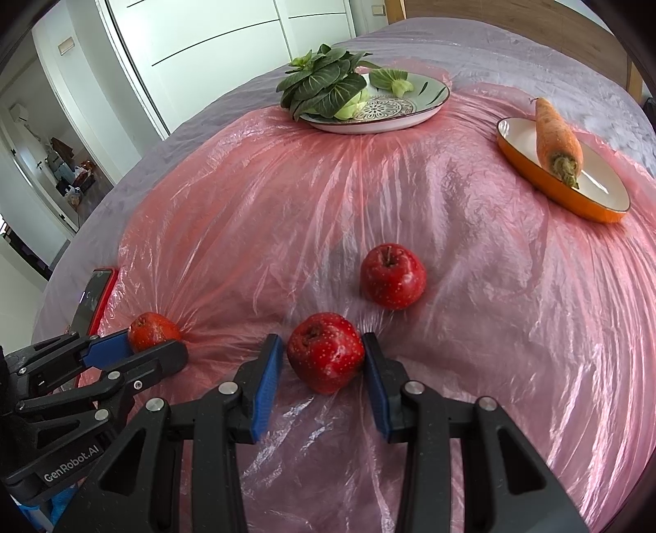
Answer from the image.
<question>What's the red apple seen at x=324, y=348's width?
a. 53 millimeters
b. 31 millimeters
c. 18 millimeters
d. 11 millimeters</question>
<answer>b</answer>
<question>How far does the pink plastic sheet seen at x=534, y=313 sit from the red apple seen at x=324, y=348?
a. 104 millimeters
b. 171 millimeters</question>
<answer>a</answer>
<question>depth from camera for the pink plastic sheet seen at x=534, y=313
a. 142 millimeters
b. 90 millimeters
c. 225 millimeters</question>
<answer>b</answer>
